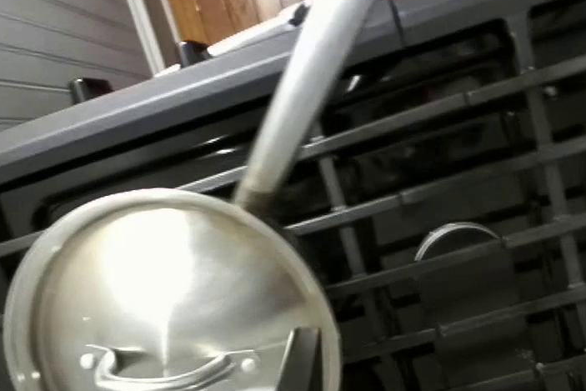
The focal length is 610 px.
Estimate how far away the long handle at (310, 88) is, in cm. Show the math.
Physical size: about 2.6 cm
Edges: (282, 74), (327, 97)
Size in pixels = sqrt((327 - 282)^2 + (97 - 74)^2) = 51 px
Distance from the camera = focal length * physical size / size in pixels = 610 * 2.6 / 51 = 31.1 cm
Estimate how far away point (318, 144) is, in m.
0.427
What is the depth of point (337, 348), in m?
0.338
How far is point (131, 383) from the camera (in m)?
0.314
